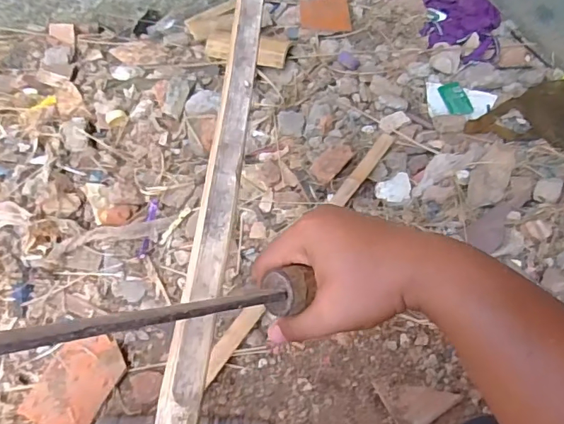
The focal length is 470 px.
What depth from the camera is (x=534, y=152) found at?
0.91 metres

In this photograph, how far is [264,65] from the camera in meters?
1.12

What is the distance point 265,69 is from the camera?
113.1 cm

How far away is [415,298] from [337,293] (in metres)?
0.05

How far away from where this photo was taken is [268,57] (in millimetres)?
1110

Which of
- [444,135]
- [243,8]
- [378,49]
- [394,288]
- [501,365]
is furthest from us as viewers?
[378,49]

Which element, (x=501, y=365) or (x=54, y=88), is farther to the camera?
(x=54, y=88)

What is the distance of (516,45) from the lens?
43.76 inches

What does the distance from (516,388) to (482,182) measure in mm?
713

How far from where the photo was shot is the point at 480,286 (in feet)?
0.88

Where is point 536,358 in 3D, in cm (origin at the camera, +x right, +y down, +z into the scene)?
(14.0, 8.1, 24.3)

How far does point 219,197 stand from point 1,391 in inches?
27.88

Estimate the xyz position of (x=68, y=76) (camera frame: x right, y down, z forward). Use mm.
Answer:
(-477, -315, 1186)

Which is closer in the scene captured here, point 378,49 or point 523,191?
point 523,191

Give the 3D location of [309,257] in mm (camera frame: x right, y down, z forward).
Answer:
(20, 30, 315)

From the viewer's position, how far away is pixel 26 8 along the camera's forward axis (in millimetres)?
1261

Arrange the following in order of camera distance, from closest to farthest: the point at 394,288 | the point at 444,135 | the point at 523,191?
the point at 394,288, the point at 523,191, the point at 444,135

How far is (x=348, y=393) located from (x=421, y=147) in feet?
1.69

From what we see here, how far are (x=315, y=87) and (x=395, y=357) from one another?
0.65m

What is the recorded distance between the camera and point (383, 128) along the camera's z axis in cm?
99.5

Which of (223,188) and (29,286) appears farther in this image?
(29,286)

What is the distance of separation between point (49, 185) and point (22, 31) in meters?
0.57

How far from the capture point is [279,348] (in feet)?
2.65
